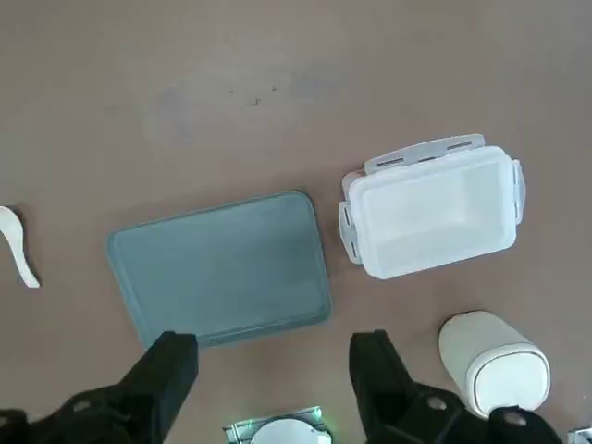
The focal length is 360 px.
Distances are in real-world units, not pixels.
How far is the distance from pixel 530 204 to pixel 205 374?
2.207 feet

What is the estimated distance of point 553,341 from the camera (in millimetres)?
711

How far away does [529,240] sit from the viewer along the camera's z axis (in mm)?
647

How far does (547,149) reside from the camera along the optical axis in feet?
1.974

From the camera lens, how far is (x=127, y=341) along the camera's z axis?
0.654 m

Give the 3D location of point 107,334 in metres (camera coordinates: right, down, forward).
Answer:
(-0.349, 0.198, 0.648)

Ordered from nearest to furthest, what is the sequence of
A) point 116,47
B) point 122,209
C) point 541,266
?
point 116,47 → point 122,209 → point 541,266

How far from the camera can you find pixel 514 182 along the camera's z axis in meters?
0.502

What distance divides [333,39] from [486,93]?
26.0 cm

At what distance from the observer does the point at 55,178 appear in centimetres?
56.9

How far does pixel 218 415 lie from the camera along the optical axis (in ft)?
2.338

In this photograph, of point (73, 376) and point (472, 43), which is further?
point (73, 376)

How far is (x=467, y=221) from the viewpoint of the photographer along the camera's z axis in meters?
0.609

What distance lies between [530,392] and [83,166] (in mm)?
798

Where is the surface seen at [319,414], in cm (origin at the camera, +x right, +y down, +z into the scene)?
(4.2, 38.5, 72.4)

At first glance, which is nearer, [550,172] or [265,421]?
[550,172]

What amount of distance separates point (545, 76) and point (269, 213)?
49.5 cm

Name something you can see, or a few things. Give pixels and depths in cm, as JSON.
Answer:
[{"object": "box", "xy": [432, 215], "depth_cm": 61.6}]
